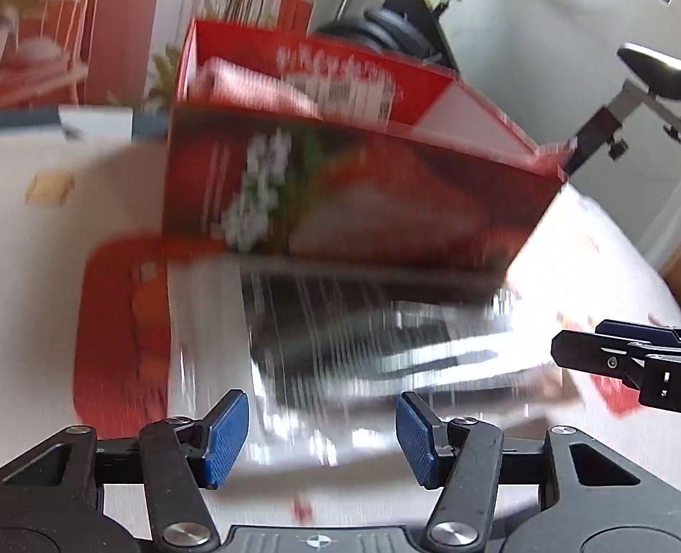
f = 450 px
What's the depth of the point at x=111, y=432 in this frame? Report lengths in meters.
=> 0.212 m.
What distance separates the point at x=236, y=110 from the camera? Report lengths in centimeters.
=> 24.2 cm.
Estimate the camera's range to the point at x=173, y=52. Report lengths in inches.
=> 28.3 in.
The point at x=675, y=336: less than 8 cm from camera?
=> No.
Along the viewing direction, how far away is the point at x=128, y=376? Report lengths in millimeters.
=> 241 mm.
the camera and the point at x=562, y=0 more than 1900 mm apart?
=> No.
